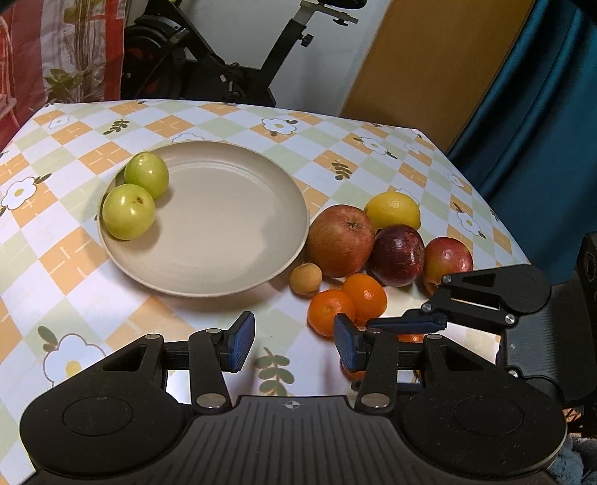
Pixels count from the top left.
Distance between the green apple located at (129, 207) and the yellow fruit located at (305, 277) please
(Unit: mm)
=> I get 151 millimetres.
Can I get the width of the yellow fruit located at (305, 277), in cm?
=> Around 2.6 centimetres, I'd say.
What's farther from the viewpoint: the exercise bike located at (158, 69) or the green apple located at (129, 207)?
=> My answer is the exercise bike.
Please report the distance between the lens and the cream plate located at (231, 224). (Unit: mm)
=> 255 millimetres from the camera.
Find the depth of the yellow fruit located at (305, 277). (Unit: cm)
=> Maybe 22.3 centimetres.
